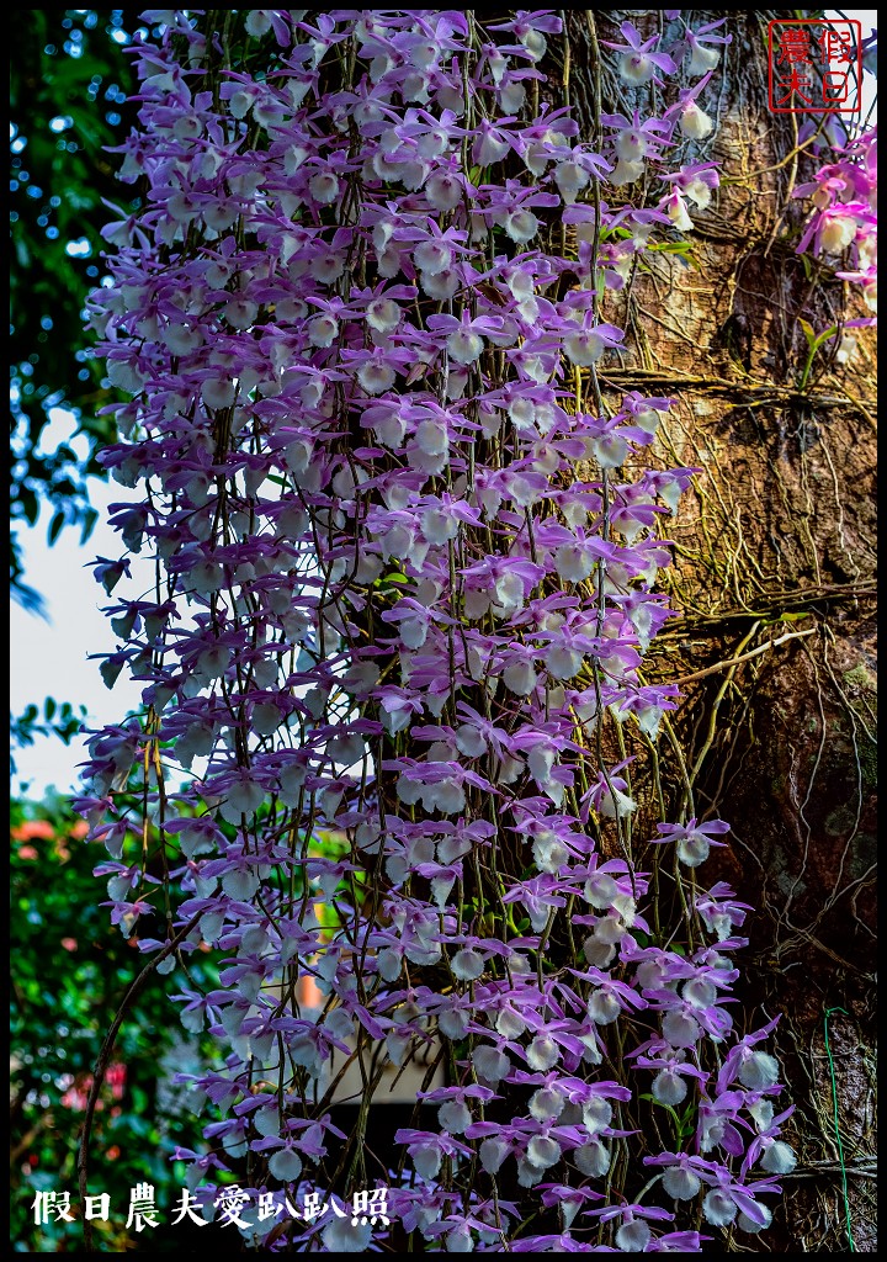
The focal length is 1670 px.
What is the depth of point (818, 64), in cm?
124.4
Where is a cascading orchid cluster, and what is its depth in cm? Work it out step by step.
Pixel: (415, 629)
Edge pixels: (335, 10), (494, 1247)
Size in pixels = √((494 − 335)² + (1247 − 10)²) = 1247 px
Physical size ≈ 78.0 cm
Depth = focal length × physical size ÷ size in pixels = 1670 × 78.0 ÷ 1247 = 104.5 cm
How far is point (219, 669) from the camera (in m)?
1.051
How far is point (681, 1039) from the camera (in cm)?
102.5
